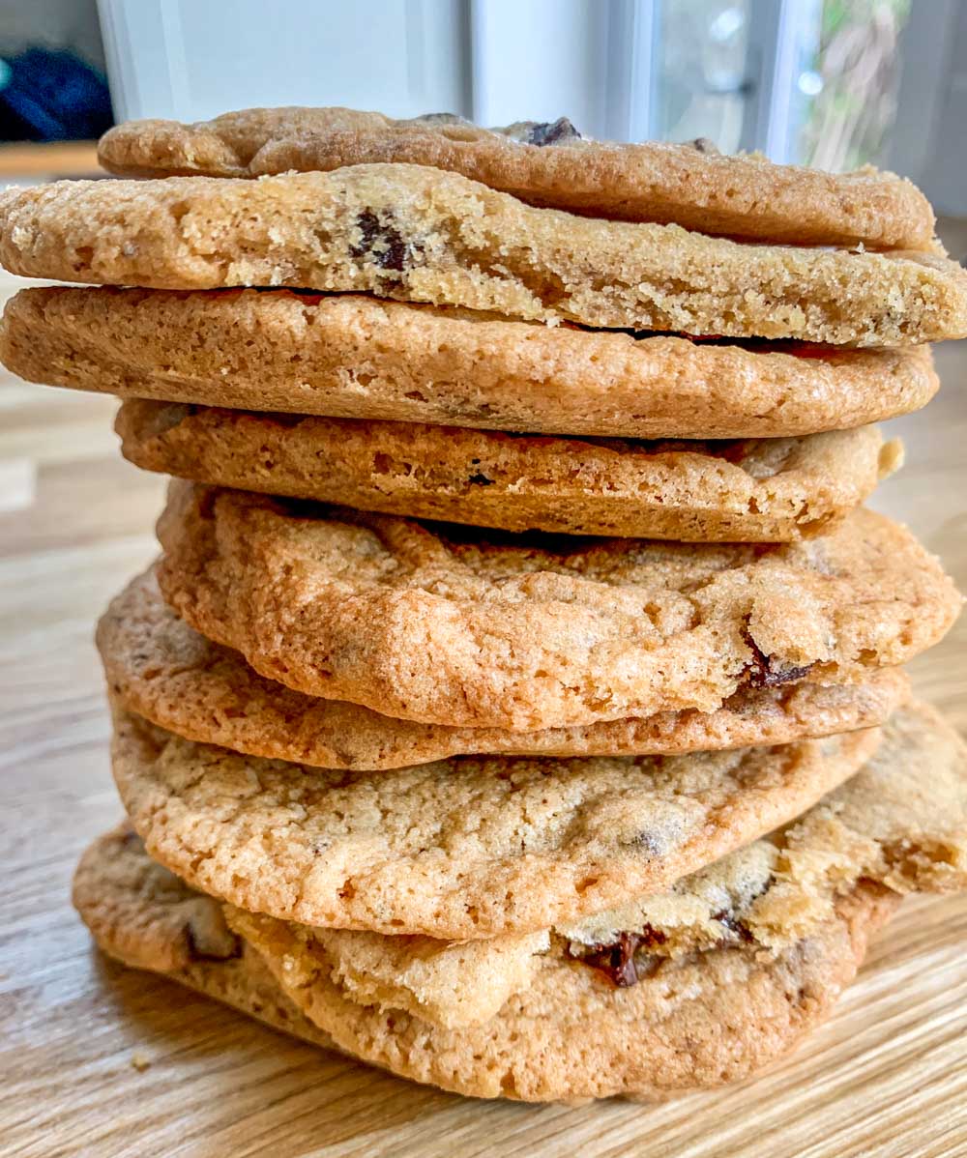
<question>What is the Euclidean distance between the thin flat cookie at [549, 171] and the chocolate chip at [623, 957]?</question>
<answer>approx. 8.4 centimeters</answer>
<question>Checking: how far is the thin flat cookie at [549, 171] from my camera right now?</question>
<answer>approx. 14.9 centimeters</answer>
